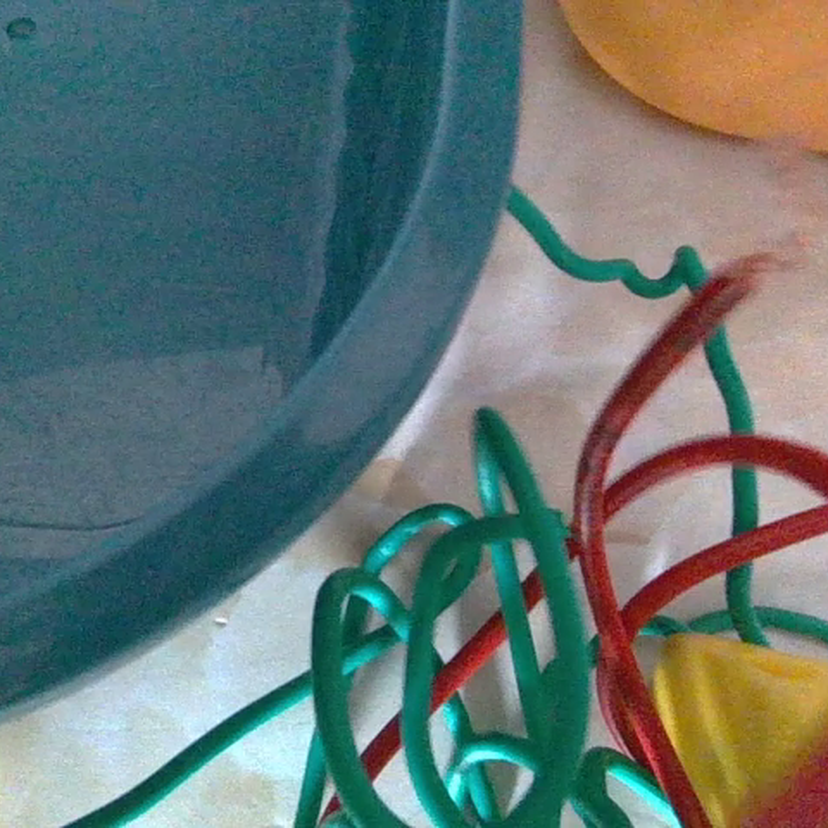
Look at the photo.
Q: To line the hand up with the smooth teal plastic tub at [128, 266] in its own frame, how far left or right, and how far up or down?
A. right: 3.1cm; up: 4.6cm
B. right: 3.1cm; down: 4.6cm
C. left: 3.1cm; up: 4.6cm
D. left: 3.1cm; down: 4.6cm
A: C. left: 3.1cm; up: 4.6cm
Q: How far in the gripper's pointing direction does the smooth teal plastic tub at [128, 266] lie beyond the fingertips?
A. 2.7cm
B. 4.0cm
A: B. 4.0cm
